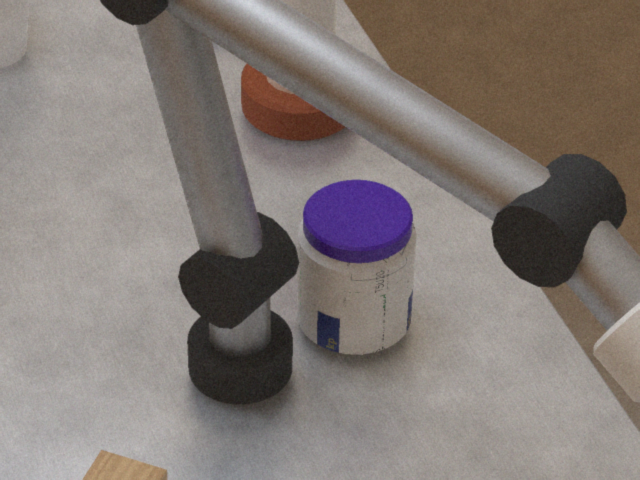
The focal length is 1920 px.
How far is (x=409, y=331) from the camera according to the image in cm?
139.9

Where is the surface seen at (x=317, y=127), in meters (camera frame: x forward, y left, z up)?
(1.556, 0.002, 0.091)

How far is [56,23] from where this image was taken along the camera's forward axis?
5.537 feet

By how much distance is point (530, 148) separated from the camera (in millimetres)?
2880

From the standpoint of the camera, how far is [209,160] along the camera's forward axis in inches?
48.59

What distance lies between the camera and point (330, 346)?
1.37 metres

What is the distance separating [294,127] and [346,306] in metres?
0.26

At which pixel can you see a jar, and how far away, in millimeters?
[356, 267], 1321 millimeters

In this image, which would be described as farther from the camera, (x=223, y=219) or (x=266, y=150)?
(x=266, y=150)

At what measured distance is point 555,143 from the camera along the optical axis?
2.89 meters

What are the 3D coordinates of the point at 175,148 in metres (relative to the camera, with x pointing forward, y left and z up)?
(1.238, 0.093, 0.059)

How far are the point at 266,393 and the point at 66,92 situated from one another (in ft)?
1.31

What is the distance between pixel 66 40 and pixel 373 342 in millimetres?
468

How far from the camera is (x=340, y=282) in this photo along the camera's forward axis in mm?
1328

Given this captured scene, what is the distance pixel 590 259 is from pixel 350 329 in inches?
11.35

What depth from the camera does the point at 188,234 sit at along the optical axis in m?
1.48

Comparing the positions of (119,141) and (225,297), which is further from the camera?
(119,141)

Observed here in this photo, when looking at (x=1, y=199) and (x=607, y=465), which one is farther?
(x=1, y=199)
